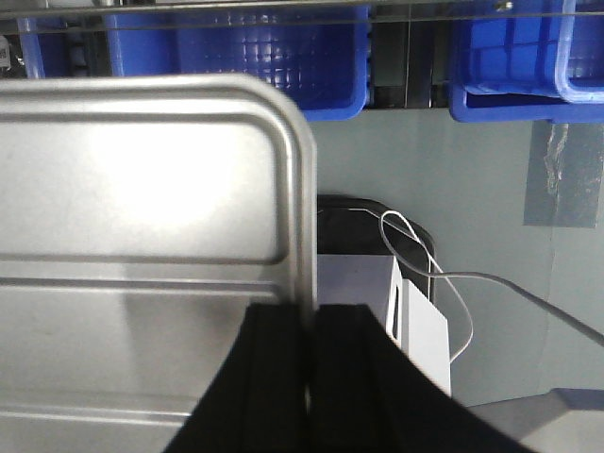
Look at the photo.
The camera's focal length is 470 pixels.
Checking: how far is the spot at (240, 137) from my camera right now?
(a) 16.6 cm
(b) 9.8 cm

(b)

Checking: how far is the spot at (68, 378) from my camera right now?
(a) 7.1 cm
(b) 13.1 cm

(b)

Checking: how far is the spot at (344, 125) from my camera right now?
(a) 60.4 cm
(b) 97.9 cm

(b)

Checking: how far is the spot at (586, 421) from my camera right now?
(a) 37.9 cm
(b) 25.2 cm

(a)

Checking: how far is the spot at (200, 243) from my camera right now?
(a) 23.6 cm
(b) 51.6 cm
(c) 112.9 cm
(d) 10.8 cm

(d)

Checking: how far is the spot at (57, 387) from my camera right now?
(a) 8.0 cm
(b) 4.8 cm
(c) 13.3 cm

(c)

